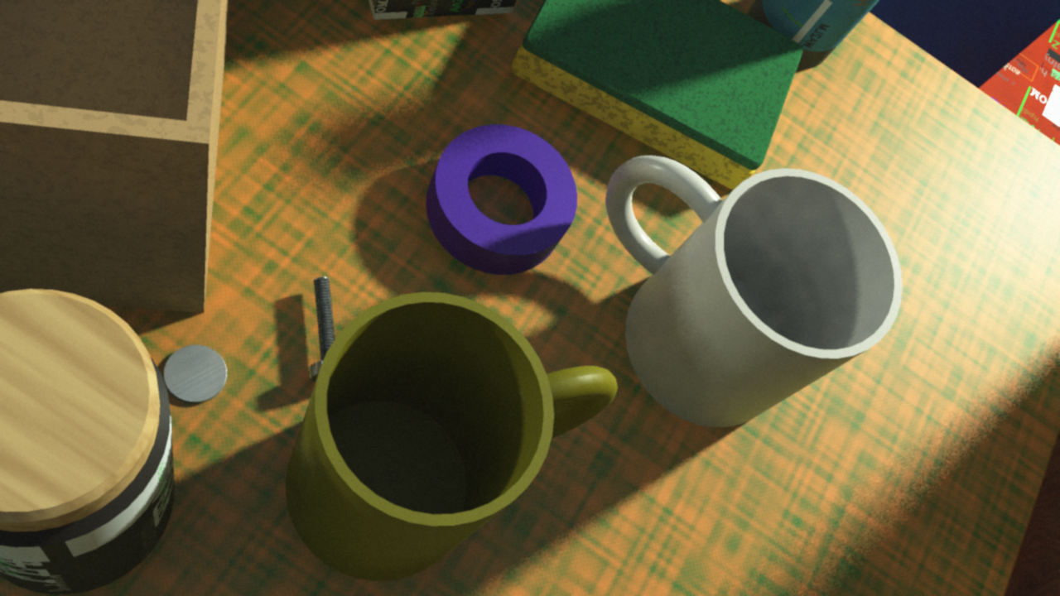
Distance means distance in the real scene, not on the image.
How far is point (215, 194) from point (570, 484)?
6.75 inches

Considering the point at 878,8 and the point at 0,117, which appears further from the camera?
the point at 878,8

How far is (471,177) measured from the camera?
0.43m

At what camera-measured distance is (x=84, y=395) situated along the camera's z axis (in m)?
0.26

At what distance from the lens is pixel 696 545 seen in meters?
0.40

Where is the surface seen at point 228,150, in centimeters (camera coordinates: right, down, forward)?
(-11.5, -5.7, 41.1)

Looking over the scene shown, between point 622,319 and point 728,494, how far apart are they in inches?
3.15

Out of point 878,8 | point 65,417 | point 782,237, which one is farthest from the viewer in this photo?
point 878,8

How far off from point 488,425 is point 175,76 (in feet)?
0.61

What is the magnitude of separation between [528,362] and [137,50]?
8.55 inches

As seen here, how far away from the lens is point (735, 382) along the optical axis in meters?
0.38

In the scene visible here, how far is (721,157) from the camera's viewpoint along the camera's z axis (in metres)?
0.46

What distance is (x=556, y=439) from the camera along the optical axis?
0.40 m

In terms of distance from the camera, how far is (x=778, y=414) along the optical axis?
0.43m

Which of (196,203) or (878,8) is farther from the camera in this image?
(878,8)

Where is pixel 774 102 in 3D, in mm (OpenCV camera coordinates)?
(106, -85, 465)

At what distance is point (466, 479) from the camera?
382mm

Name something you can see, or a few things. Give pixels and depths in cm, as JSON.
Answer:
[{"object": "coin", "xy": [195, 374], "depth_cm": 37.3}]
